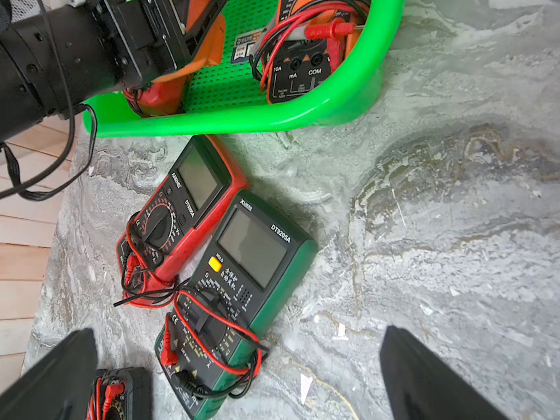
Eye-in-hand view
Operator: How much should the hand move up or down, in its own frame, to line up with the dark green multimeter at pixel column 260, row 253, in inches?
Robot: The gripper should go 3.3 inches down.
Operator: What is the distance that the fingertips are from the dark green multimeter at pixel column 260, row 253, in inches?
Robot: roughly 6.5 inches
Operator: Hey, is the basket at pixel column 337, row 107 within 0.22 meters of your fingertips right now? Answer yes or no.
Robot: yes
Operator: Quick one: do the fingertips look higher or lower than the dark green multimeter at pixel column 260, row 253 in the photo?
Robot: The fingertips are lower in the photo.
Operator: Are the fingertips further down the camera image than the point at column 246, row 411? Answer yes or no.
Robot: No.
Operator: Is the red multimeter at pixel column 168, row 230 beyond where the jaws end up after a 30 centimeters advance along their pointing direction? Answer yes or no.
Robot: no
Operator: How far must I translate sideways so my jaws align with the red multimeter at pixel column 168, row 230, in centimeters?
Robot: It's 8.1 centimeters left.
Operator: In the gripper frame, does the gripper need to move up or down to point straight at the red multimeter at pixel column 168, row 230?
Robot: Shift down.
